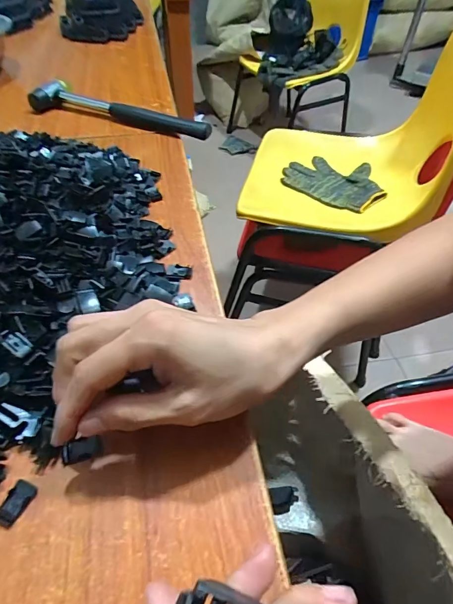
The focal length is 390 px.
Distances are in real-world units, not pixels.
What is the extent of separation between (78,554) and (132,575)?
2.9cm

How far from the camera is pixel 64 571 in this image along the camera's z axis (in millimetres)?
182

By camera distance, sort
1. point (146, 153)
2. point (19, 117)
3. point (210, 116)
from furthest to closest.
point (210, 116) > point (19, 117) > point (146, 153)

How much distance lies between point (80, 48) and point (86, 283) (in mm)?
582

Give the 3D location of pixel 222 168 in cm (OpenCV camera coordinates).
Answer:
(-1.6, -56.2, 162.0)

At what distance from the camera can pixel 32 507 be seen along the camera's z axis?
199 millimetres

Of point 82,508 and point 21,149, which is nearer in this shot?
point 82,508

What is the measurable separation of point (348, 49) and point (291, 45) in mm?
286

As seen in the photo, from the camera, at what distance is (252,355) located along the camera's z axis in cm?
19.0

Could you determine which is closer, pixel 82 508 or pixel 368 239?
pixel 82 508

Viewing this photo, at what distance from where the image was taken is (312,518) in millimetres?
444

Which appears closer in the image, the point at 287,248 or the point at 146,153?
the point at 146,153

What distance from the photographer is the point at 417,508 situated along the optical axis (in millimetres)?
264

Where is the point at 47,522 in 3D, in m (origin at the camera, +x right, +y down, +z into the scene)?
(-0.090, 0.111, 0.195)

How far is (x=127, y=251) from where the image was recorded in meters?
0.311

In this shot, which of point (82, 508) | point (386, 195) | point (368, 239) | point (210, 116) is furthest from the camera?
point (210, 116)

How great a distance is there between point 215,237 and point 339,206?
2.252ft

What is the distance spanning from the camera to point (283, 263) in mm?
719

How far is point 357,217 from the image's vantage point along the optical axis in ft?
2.223

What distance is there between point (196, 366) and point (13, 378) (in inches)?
4.87

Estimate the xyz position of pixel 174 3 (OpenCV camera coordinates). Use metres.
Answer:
(-0.200, -1.138, 1.470)

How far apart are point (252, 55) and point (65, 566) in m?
1.682

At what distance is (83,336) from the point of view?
0.193 m
